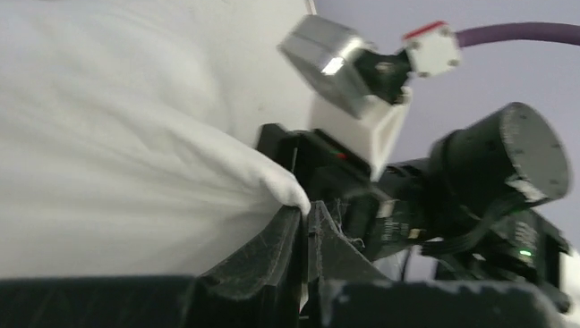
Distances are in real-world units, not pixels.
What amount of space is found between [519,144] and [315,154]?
10.1cm

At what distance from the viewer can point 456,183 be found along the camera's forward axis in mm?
206

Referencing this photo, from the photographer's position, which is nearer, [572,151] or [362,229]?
[362,229]

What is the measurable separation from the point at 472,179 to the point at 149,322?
7.75 inches

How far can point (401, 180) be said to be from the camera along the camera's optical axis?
0.222 metres

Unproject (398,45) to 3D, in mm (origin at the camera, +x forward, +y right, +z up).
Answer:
(637, 183, 200)

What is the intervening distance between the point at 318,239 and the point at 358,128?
9.4cm

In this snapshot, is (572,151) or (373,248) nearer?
(373,248)

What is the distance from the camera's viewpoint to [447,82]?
0.621 m

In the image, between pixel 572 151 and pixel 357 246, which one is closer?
pixel 357 246

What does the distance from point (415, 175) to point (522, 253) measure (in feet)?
0.280

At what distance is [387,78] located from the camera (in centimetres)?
16.4

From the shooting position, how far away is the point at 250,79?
0.507 meters

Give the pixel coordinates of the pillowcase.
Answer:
(77,122)

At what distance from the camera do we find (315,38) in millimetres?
169

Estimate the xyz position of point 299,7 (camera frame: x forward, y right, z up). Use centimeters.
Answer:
(59.8, 1.5, 24.2)

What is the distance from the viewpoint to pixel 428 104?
656mm

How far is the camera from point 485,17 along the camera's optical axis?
21.72 inches
